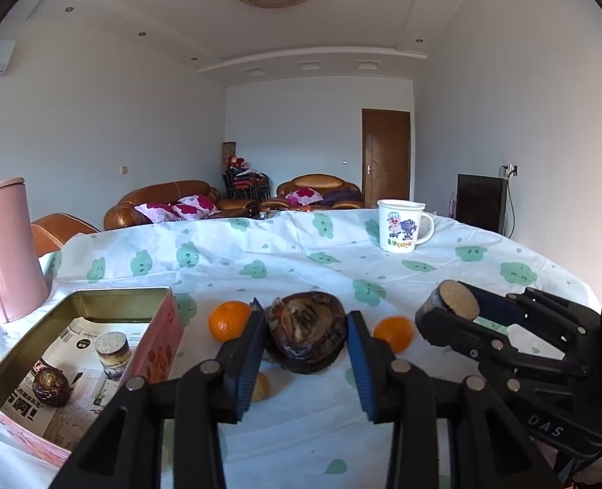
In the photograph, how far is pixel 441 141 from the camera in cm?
282.1

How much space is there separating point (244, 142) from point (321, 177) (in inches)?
67.09

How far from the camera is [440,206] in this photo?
304.7 cm

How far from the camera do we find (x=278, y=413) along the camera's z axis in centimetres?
14.9

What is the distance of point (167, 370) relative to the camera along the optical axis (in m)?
0.177

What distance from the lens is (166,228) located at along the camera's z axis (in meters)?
0.457

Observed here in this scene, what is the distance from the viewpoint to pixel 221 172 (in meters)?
4.557

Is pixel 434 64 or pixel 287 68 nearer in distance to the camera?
pixel 434 64

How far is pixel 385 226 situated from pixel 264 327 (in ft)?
1.386

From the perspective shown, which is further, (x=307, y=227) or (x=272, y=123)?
(x=272, y=123)

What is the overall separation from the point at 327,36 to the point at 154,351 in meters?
3.993

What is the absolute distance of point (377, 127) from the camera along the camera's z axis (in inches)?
159.54

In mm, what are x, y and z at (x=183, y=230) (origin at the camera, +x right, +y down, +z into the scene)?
(-228, -29, 460)

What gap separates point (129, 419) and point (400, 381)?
8.2 cm

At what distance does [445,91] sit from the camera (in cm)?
236.7

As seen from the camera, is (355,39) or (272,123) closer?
(355,39)

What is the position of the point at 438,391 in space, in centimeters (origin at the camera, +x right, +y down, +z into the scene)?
(4.4, 4.7, 6.3)

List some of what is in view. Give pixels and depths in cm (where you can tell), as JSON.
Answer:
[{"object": "white cloth", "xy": [296, 440], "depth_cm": 12.6}, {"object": "open pink tin box", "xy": [29, 386]}, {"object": "white cartoon mug", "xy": [401, 225], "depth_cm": 46.1}, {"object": "dark round fruit", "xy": [53, 387]}, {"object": "dark wrinkled brown fruit", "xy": [307, 338], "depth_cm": 10.2}]
